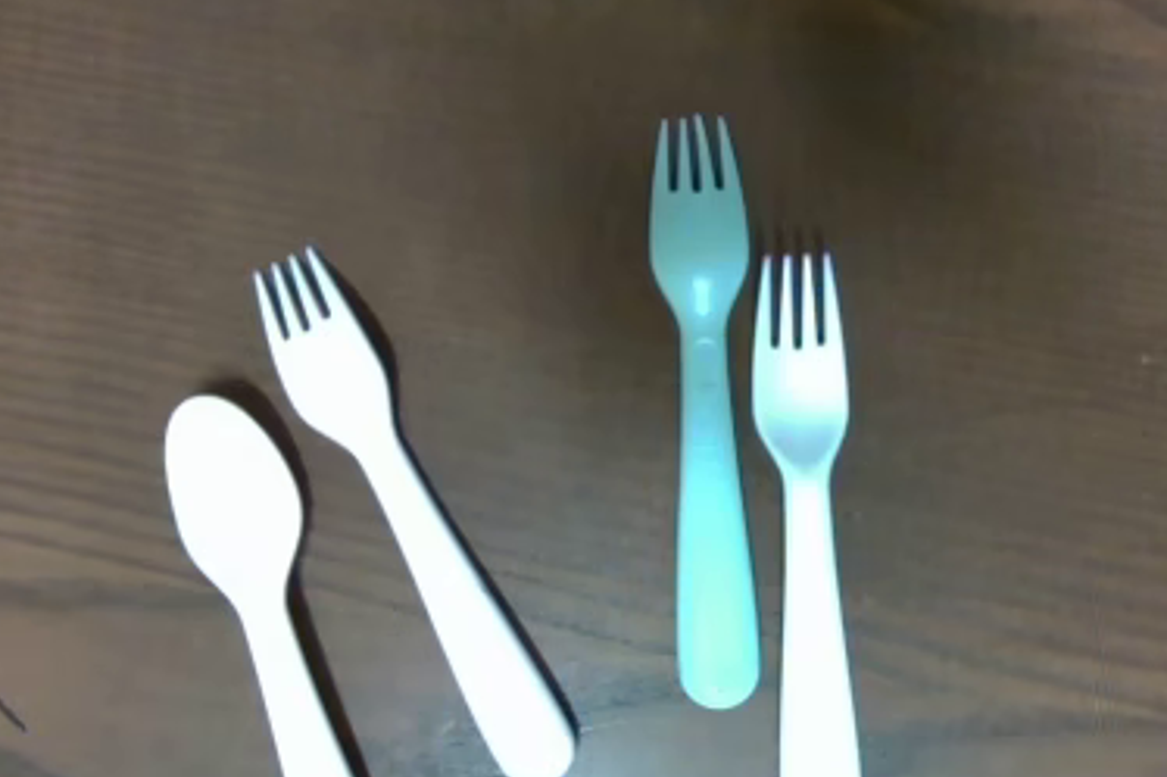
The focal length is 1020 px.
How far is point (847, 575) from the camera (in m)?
0.279
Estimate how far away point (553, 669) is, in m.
0.279
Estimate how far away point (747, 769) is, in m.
0.280
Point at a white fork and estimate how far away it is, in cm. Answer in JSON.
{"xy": [800, 332], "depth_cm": 27.4}
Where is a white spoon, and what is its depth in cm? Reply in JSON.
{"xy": [238, 510], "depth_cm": 27.1}
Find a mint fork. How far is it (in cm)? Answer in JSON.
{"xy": [697, 185], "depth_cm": 27.1}
